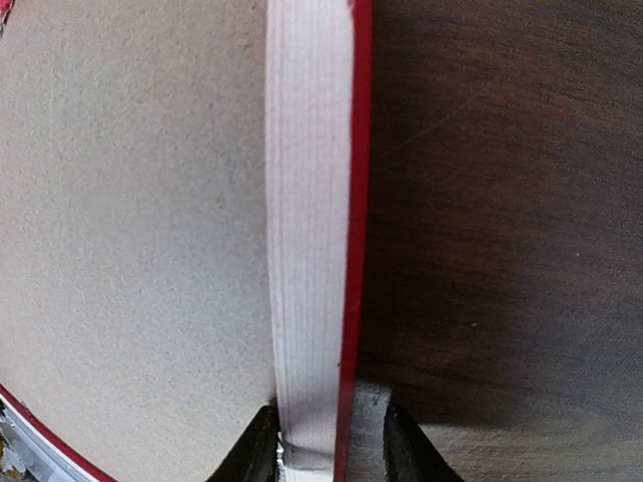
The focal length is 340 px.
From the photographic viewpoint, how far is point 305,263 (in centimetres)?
6.9

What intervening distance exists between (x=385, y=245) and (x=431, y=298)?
1.7 cm

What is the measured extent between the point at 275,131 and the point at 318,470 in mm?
101

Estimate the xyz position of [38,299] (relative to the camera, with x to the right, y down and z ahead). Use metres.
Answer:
(-0.151, 0.035, 0.127)

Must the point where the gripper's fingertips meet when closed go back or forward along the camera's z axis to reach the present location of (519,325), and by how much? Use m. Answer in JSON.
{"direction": "back", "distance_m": 0.019}

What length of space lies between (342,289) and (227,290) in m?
0.037

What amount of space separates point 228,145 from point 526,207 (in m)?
0.069

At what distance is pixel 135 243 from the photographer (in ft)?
0.305

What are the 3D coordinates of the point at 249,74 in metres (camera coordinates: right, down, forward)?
(-0.019, -0.036, 0.070)

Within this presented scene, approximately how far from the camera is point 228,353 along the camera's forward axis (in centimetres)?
9.7

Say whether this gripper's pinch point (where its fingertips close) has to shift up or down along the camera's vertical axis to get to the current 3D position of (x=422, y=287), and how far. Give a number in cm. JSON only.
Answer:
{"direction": "up", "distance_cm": 4.2}

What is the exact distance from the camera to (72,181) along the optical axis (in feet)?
0.307

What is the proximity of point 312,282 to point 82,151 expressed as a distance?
0.088 m

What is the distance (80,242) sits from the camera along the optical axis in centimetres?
10.2

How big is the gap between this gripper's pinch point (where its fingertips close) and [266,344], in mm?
30

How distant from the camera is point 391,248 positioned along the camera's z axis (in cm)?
7.5

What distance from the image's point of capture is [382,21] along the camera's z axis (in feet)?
0.195

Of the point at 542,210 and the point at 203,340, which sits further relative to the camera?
the point at 203,340

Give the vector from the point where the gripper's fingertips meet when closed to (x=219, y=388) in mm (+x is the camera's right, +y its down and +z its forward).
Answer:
(-40, -2, 11)

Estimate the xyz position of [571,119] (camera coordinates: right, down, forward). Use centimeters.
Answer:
(5.0, -2.4, 5.6)

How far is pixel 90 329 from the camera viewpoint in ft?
0.386

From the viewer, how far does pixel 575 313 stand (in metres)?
0.068

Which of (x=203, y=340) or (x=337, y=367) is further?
(x=203, y=340)

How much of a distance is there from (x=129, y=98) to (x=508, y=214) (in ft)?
0.332
